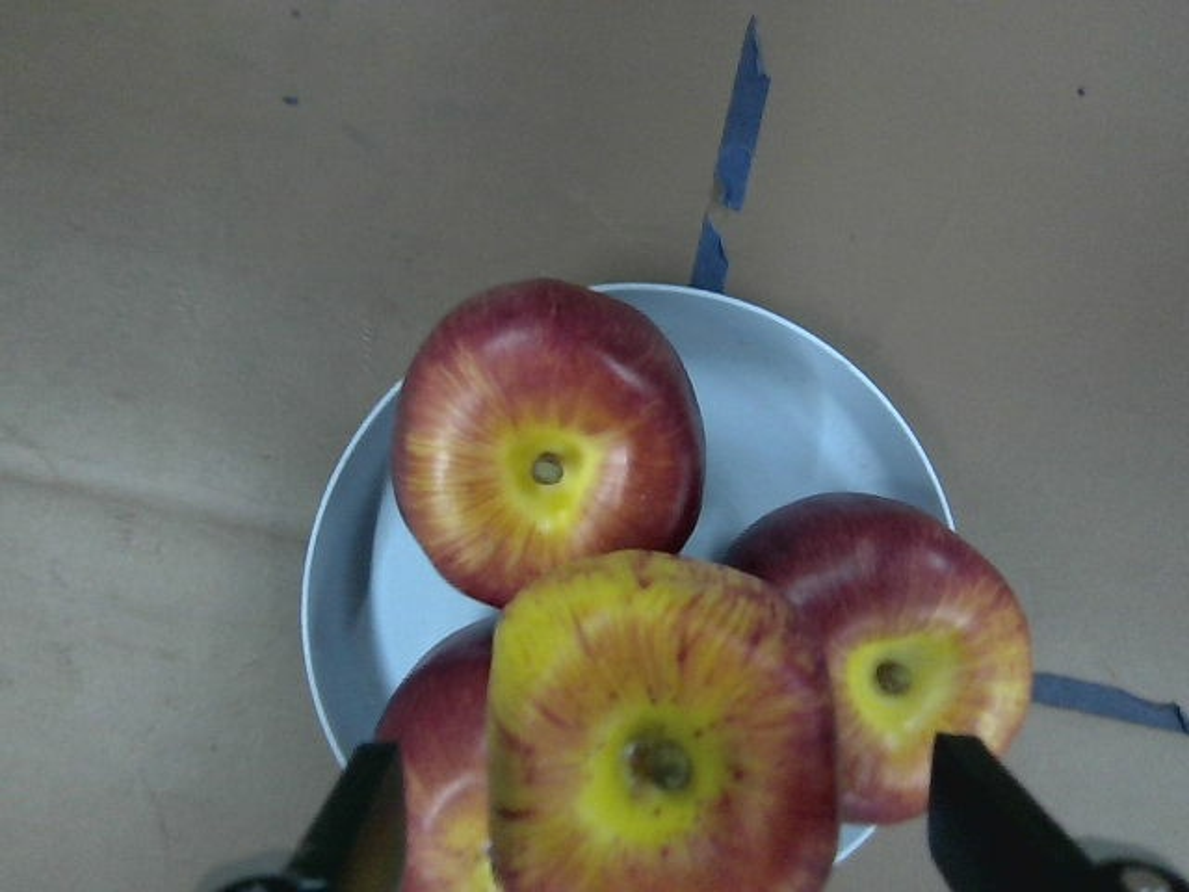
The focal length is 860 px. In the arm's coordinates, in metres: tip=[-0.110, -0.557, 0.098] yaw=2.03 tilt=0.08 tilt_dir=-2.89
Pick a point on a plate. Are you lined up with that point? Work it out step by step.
Plate: at (797, 389)
Where the gripper would land: (663, 763)
Error right in the image ≈ 0.046 m
Error up in the image ≈ 0.073 m
Image right, in the arm's axes = (cos(yaw), sin(yaw)) = (cos(2.03), sin(2.03)) = (-0.443, 0.896)
Image up, in the arm's axes = (-sin(yaw), cos(yaw)) = (-0.896, -0.443)
Move = error right × image right + error up × image up = 0.046 × (-0.443, 0.896) + 0.073 × (-0.896, -0.443) = (-0.086, 0.009) m
Goal = tip + move = (-0.110, -0.557) + (-0.086, 0.009) = (-0.196, -0.548) m
Distance to move = √((-0.086)² + 0.009²) = 0.086 m
Lined up (within 0.02 m)? 0.086 ≥ 0.02, so no
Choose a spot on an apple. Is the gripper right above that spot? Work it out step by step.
Apple: at (649, 725)
Where the gripper would land: (663, 763)
Error right in the image ≈ -0.005 m
Error up in the image ≈ 0.018 m
Image right, in the arm's axes = (cos(yaw), sin(yaw)) = (cos(2.03), sin(2.03)) = (-0.443, 0.896)
Image up, in the arm's axes = (-sin(yaw), cos(yaw)) = (-0.896, -0.443)
Move = error right × image right + error up × image up = -0.005 × (-0.443, 0.896) + 0.018 × (-0.896, -0.443) = (-0.014, -0.012) m
Goal = tip + move = (-0.110, -0.557) + (-0.014, -0.012) = (-0.124, -0.569) m
Distance to move = √((-0.014)² + (-0.012)²) = 0.018 m
Lined up (within 0.02 m)? 0.018 < 0.02, so yes
